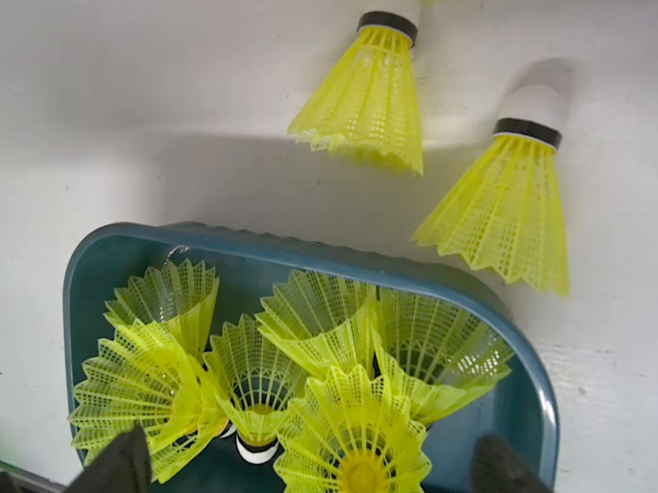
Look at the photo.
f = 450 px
lateral offset of the storage box located at (532,359) from the gripper fingers? Reply in plain English.

The TCP must translate sideways to align with the storage box located at (532,359), by 8.1 cm to the right.

